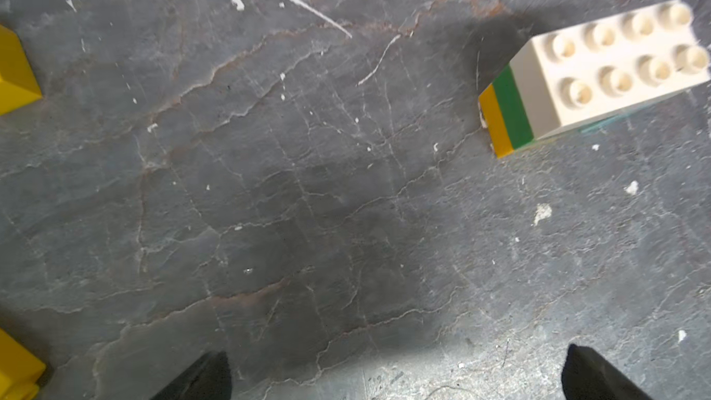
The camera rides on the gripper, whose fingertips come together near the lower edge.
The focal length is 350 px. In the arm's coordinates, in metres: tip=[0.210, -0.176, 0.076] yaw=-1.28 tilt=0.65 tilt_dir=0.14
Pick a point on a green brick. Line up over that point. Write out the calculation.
Green brick: at (507, 95)
Where the gripper would land: (381, 321)
Gap right in the image ≈ 0.050 m
Gap up in the image ≈ 0.090 m
Image right, in the arm's axes = (cos(yaw), sin(yaw)) = (cos(-1.28), sin(-1.28)) = (0.287, -0.958)
Image up, in the arm's axes = (-sin(yaw), cos(yaw)) = (0.958, 0.287)
Move = gap right × image right + gap up × image up = 0.050 × (0.287, -0.958) + 0.090 × (0.958, 0.287) = (0.101, -0.022) m
Target = tip + move = (0.210, -0.176) + (0.101, -0.022) = (0.311, -0.198) m
Distance to move = √(0.101² + (-0.022)²) = 0.103 m
Already lined up (within 0.02 m)? 0.103 ≥ 0.02, so no
